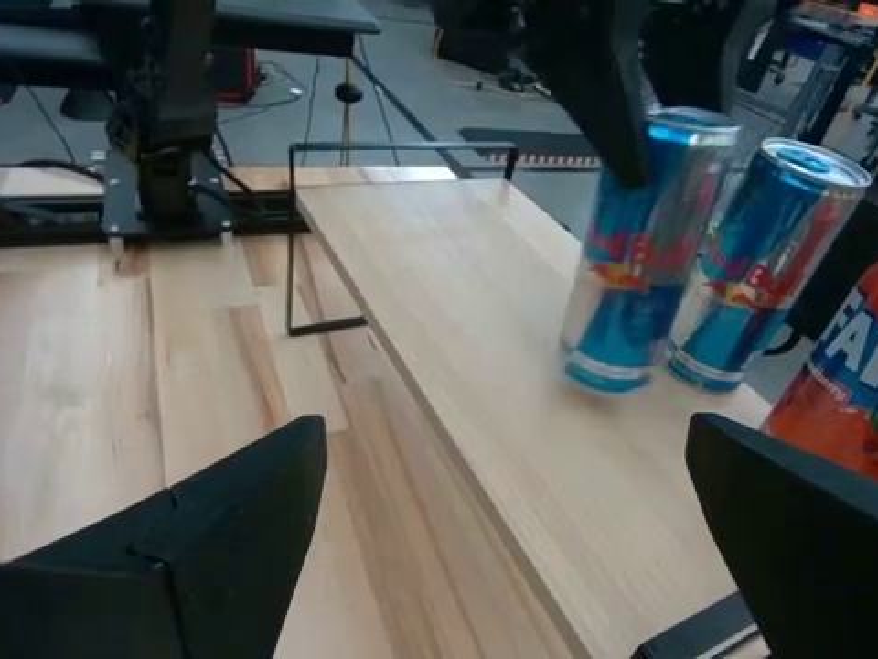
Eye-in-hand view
Q: Gripper aimed at the slim can located at (648, 226), within 4 centimeters?
A: no
Q: What is the depth gap between the gripper fingertips and the slim can located at (648, 226), along the approach direction only? [cm] No need to be exact. Just the number.
A: 16
Q: Is the silver-and-blue can located at (774, 231) sitting left or right of the fingertips?
A: right
Q: How far is the silver-and-blue can located at (774, 231) beyond where the jaws currently end, along the gripper axis? [cm] No need to be exact. Just the number.
A: 19
